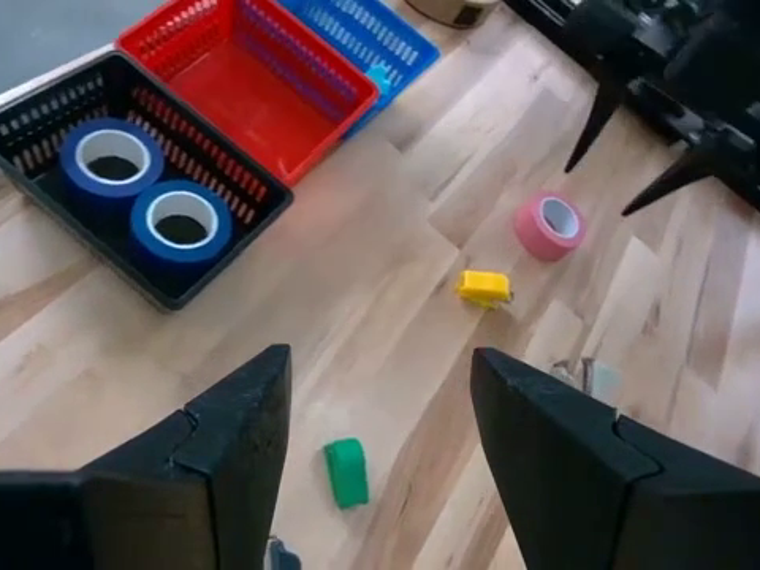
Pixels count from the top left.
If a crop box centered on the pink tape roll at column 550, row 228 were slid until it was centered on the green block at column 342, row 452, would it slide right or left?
left
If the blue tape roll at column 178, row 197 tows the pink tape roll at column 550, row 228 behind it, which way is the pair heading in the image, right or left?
left
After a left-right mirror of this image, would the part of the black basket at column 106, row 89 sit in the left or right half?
right
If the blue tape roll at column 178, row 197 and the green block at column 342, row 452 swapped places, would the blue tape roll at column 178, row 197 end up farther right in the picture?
yes
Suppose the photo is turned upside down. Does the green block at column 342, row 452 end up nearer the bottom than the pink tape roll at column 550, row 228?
no
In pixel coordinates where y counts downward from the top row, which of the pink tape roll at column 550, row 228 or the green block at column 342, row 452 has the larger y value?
the green block
